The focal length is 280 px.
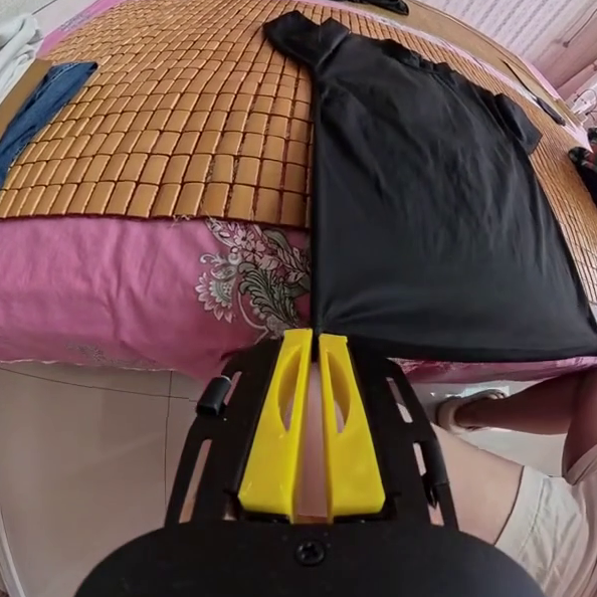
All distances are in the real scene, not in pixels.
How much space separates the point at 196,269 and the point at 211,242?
32 millimetres

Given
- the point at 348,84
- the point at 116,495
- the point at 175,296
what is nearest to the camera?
the point at 175,296

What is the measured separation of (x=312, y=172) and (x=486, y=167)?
0.331 meters

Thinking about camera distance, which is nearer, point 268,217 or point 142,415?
point 268,217

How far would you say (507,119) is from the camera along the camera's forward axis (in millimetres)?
509

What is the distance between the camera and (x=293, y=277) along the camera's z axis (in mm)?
287

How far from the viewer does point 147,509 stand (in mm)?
621

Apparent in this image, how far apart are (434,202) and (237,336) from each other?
292mm

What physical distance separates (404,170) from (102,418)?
0.965 metres

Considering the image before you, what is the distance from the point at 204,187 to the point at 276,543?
319mm

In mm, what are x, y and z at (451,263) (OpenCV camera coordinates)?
(181, -45, 305)

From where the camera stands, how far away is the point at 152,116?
325 mm

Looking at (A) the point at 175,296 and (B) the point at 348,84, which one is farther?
(B) the point at 348,84

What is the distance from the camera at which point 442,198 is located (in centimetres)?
33.8

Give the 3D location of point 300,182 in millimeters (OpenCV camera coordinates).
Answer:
(0, -136, 318)

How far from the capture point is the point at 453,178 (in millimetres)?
357

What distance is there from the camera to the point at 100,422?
0.683 meters

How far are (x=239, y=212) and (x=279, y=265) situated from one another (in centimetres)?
7.2

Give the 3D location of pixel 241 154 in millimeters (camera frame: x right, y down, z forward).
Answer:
(-70, -173, 316)

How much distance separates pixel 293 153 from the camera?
0.332m

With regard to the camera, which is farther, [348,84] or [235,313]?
[348,84]

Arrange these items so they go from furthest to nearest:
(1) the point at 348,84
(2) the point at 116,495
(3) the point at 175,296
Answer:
(2) the point at 116,495, (1) the point at 348,84, (3) the point at 175,296

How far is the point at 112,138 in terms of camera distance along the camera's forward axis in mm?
300
